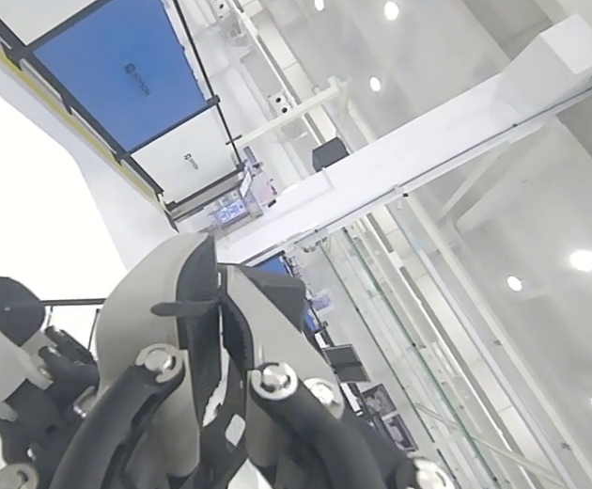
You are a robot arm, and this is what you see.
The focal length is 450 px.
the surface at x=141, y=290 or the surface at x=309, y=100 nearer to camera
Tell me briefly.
The surface at x=141, y=290.

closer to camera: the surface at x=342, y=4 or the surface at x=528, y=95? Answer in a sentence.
The surface at x=528, y=95 sits closer.

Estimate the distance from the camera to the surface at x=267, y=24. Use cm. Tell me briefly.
Looks like 537 cm.

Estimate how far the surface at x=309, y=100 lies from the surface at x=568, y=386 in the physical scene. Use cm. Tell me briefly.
About 378 cm, straight-line.

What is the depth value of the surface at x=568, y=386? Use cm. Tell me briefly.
Maybe 442 cm.

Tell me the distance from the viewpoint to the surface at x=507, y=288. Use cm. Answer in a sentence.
It's 470 cm away.

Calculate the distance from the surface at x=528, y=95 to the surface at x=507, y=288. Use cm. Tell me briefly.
Around 227 cm, point to point.

